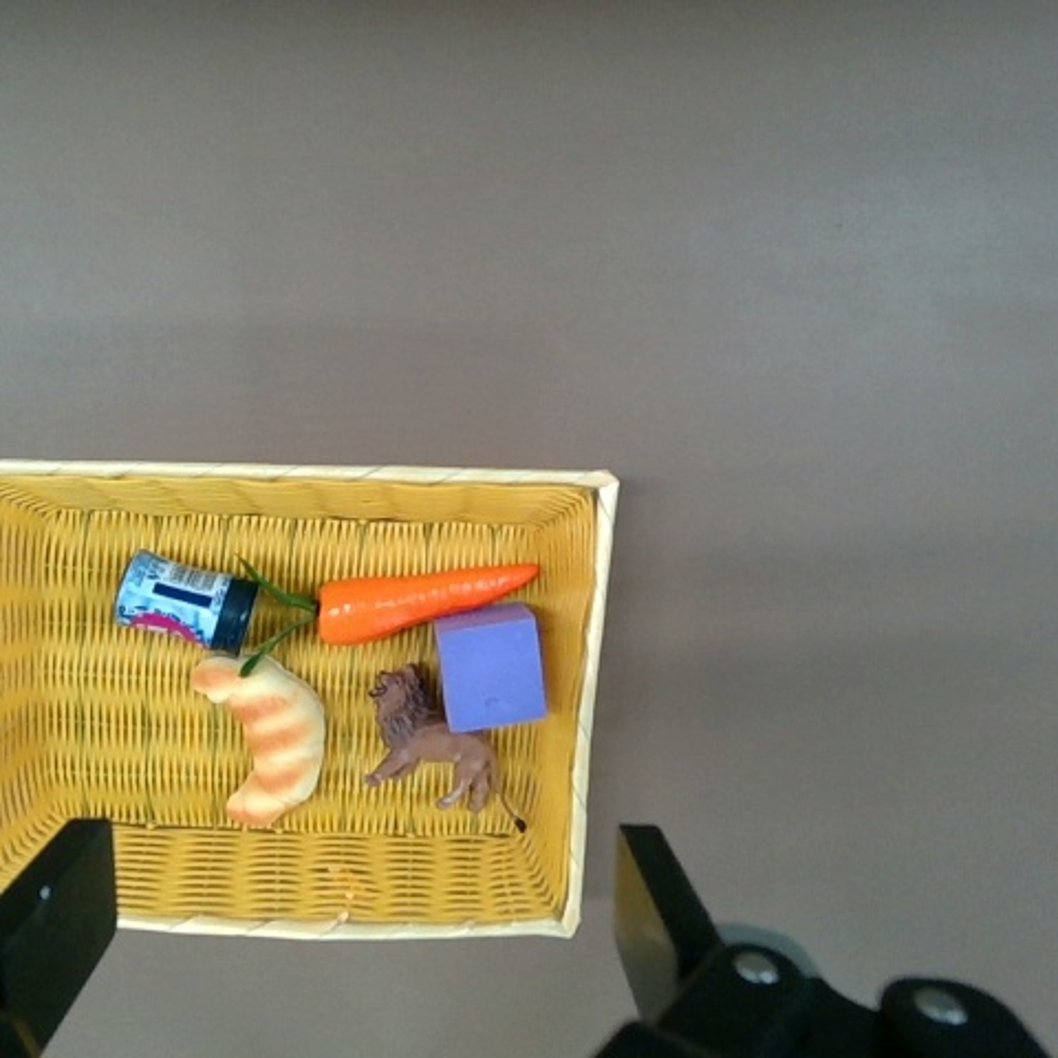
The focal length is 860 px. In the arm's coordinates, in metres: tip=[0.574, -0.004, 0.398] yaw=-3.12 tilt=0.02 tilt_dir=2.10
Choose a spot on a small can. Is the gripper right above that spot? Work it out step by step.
Small can: at (181, 600)
Where the gripper would land: (403, 545)
Offset right in the picture ~ -0.132 m
Offset up in the picture ~ -0.024 m
Picture right, in the arm's axes = (cos(yaw), sin(yaw)) = (cos(-3.12), sin(-3.12)) = (-1.000, -0.022)
Picture up, in the arm's axes = (-sin(yaw), cos(yaw)) = (0.022, -1.000)
Move = offset right * picture right + offset up * picture up = -0.132 * (-1.000, -0.022) + (-0.024) * (0.022, -1.000) = (0.131, 0.027) m
Goal = tip + move = (0.574, -0.004) + (0.131, 0.027) = (0.705, 0.023) m
Length of the move = sqrt(0.131**2 + 0.027**2) = 0.134 m
Lined up (within 0.02 m)? 0.134 >= 0.02, so no
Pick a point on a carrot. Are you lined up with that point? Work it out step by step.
Carrot: at (415, 600)
Where the gripper would land: (403, 545)
Offset right in the picture ~ 0.008 m
Offset up in the picture ~ -0.030 m
Picture right, in the arm's axes = (cos(yaw), sin(yaw)) = (cos(-3.12), sin(-3.12)) = (-1.000, -0.022)
Picture up, in the arm's axes = (-sin(yaw), cos(yaw)) = (0.022, -1.000)
Move = offset right * picture right + offset up * picture up = 0.008 * (-1.000, -0.022) + (-0.030) * (0.022, -1.000) = (-0.009, 0.030) m
Goal = tip + move = (0.574, -0.004) + (-0.009, 0.030) = (0.565, 0.026) m
Length of the move = sqrt((-0.009)**2 + 0.030**2) = 0.031 m
Lined up (within 0.02 m)? 0.031 >= 0.02, so no
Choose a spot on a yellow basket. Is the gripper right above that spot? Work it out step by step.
Yellow basket: at (274, 474)
Where the gripper would land: (403, 545)
Offset right in the picture ~ -0.070 m
Offset up in the picture ~ 0.052 m
Picture right, in the arm's axes = (cos(yaw), sin(yaw)) = (cos(-3.12), sin(-3.12)) = (-1.000, -0.022)
Picture up, in the arm's axes = (-sin(yaw), cos(yaw)) = (0.022, -1.000)
Move = offset right * picture right + offset up * picture up = -0.070 * (-1.000, -0.022) + 0.052 * (0.022, -1.000) = (0.071, -0.050) m
Goal = tip + move = (0.574, -0.004) + (0.071, -0.050) = (0.645, -0.054) m
Length of the move = sqrt(0.071**2 + (-0.050)**2) = 0.087 m
Lined up (within 0.02 m)? 0.087 >= 0.02, so no
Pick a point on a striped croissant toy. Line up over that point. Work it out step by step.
Striped croissant toy: at (274, 739)
Where the gripper would land: (403, 545)
Offset right in the picture ~ -0.082 m
Offset up in the picture ~ -0.116 m
Picture right, in the arm's axes = (cos(yaw), sin(yaw)) = (cos(-3.12), sin(-3.12)) = (-1.000, -0.022)
Picture up, in the arm's axes = (-sin(yaw), cos(yaw)) = (0.022, -1.000)
Move = offset right * picture right + offset up * picture up = -0.082 * (-1.000, -0.022) + (-0.116) * (0.022, -1.000) = (0.079, 0.118) m
Goal = tip + move = (0.574, -0.004) + (0.079, 0.118) = (0.653, 0.114) m
Length of the move = sqrt(0.079**2 + 0.118**2) = 0.142 m
Lined up already (within 0.02 m)? 0.142 >= 0.02, so no
